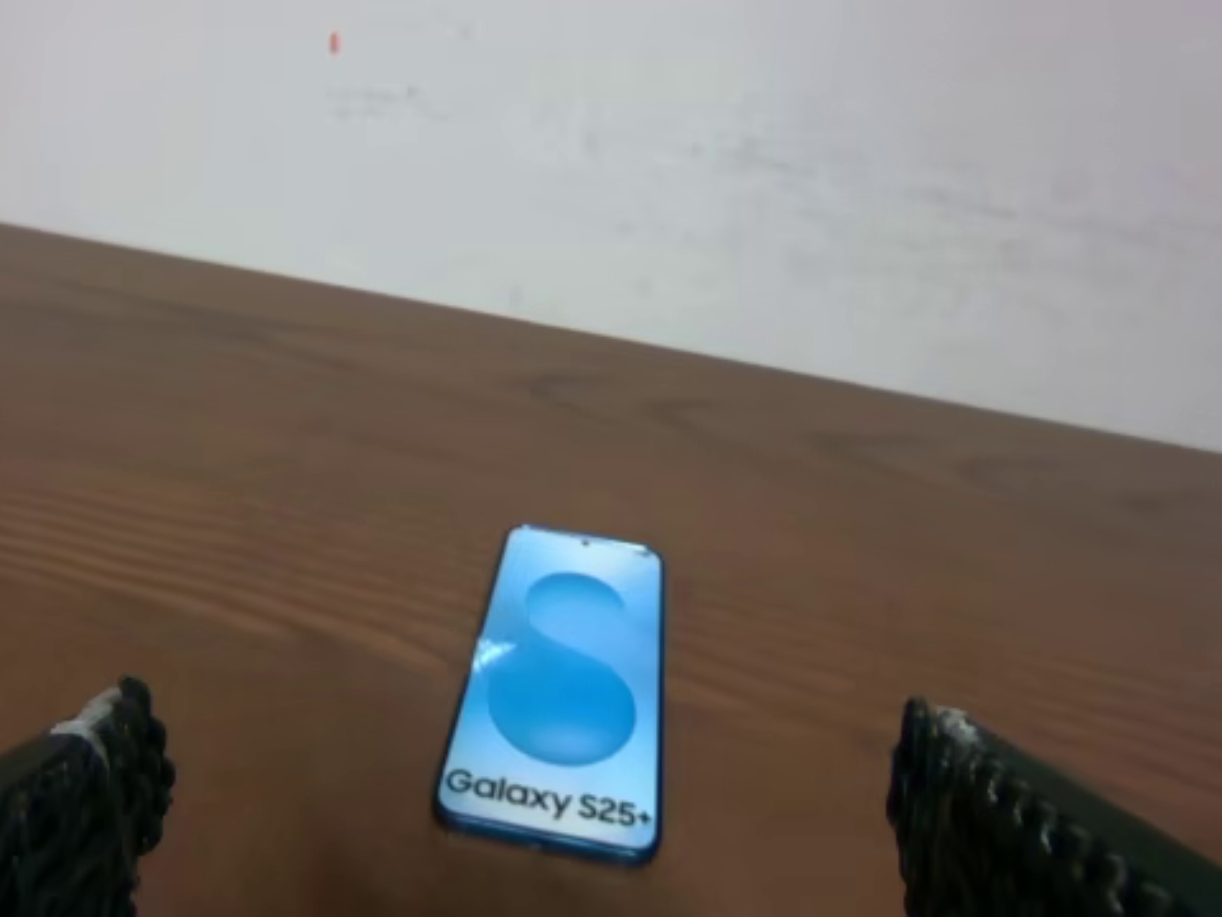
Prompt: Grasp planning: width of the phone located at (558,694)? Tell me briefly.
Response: Measured across, the phone located at (558,694) comes to 7.2 cm.

